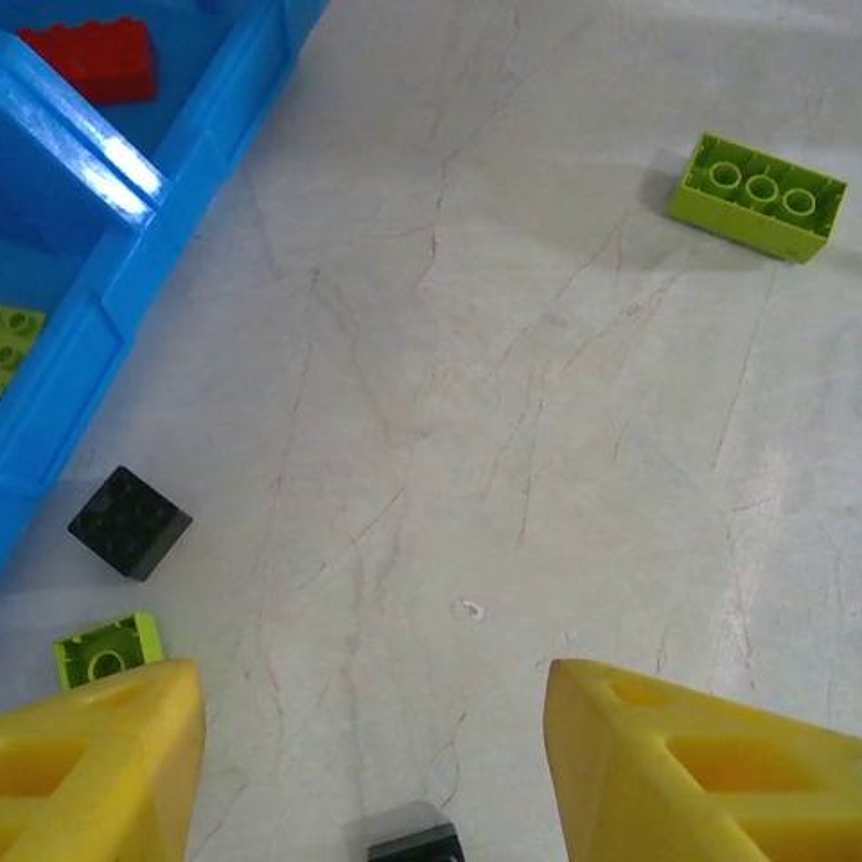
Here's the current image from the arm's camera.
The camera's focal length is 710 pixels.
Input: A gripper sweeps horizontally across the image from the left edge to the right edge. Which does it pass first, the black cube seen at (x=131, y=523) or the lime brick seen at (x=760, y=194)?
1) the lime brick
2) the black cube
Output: 2) the black cube
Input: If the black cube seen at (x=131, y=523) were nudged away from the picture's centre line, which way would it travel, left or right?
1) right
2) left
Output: 2) left
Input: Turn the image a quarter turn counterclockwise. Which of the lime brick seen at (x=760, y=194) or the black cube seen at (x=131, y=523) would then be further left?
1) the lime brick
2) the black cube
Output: 1) the lime brick
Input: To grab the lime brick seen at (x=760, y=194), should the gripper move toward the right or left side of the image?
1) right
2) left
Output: 1) right
